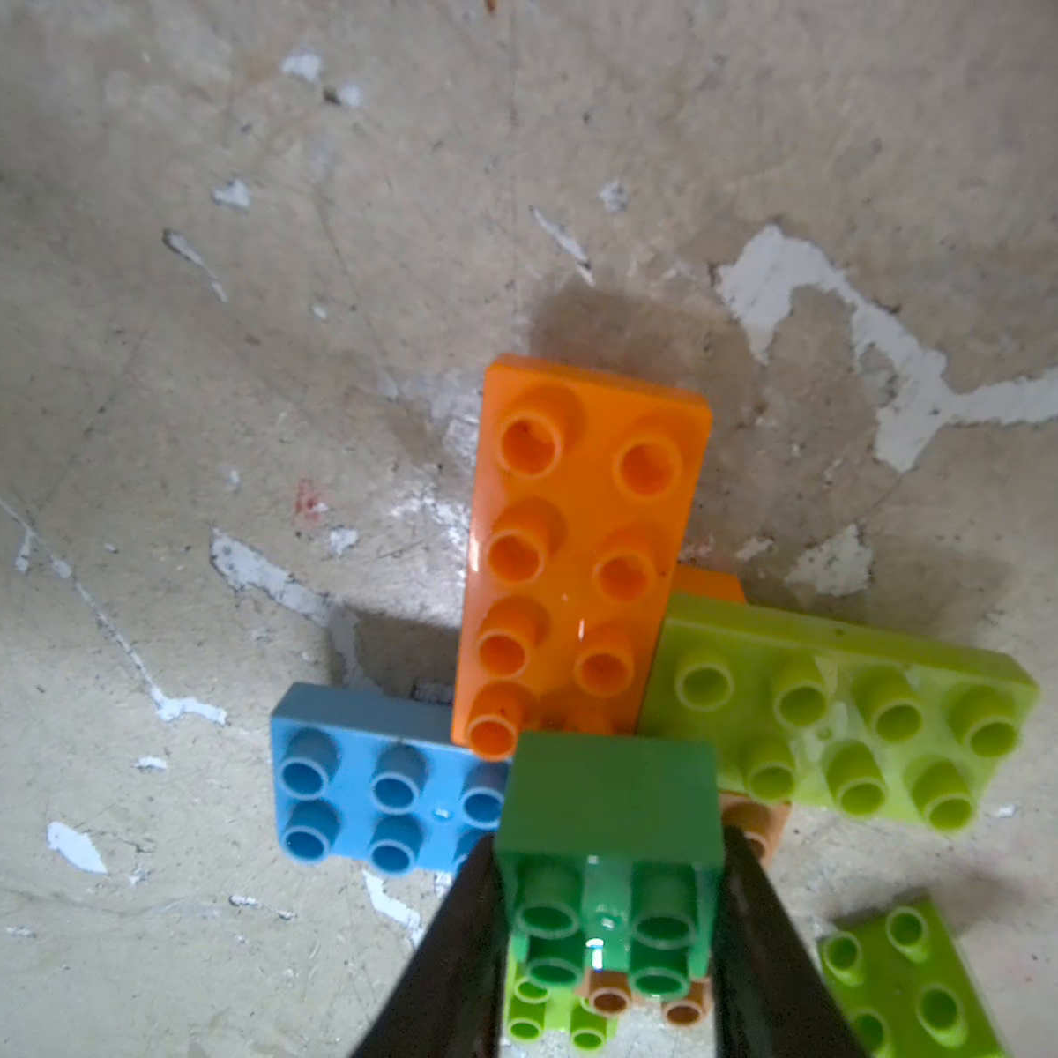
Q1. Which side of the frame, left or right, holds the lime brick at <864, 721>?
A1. Right.

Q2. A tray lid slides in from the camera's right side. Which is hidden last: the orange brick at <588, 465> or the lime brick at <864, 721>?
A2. The orange brick.

